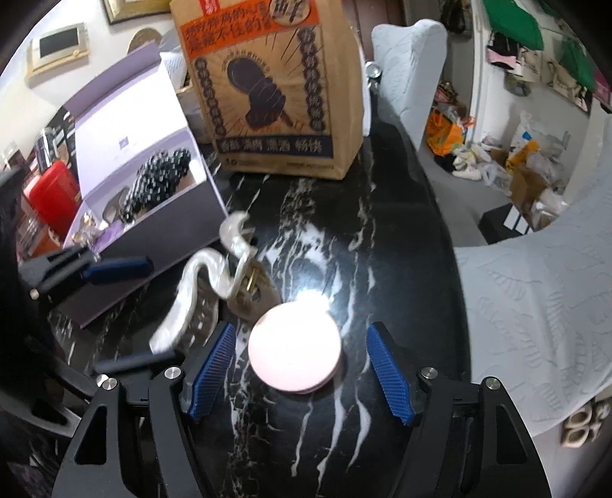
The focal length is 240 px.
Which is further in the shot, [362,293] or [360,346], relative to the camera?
[362,293]

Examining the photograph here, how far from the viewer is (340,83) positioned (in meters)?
0.15

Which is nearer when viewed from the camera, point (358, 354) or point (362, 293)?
point (358, 354)

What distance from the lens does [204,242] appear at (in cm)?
20.0

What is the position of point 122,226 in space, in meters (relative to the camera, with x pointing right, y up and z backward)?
(-0.250, 0.049, -0.259)

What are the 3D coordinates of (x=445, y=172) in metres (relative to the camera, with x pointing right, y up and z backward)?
(0.984, 0.605, -1.311)

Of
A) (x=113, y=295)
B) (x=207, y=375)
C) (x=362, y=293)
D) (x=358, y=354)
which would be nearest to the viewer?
(x=207, y=375)

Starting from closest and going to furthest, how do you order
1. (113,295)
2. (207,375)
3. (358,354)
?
(207,375)
(358,354)
(113,295)

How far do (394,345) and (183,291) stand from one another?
0.12 metres

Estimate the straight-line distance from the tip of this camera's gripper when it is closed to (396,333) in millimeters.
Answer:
58

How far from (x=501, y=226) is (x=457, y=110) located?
1.09 m

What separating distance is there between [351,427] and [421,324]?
0.07 m

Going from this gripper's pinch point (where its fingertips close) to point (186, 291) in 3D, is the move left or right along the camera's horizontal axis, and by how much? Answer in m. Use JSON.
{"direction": "left", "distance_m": 0.070}

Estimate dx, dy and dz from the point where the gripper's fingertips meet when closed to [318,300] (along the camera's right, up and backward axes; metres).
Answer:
(0.010, 0.011, -0.025)

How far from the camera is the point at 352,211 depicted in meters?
0.20

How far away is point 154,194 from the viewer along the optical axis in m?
0.17

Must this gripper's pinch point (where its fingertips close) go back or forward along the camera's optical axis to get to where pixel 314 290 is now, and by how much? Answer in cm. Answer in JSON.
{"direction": "forward", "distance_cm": 3.0}

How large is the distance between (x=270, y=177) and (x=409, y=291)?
18.9 centimetres

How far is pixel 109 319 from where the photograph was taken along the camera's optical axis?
0.18m

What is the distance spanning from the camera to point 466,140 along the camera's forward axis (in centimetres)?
128.2

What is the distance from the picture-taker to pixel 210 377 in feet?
0.26

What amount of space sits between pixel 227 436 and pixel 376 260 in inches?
6.10

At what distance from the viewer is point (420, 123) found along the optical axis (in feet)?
1.33

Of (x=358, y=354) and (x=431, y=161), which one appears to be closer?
(x=358, y=354)

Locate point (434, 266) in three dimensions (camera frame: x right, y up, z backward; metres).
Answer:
(0.097, -0.003, -0.153)

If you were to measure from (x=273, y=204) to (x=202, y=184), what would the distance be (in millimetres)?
75

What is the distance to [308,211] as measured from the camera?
206mm
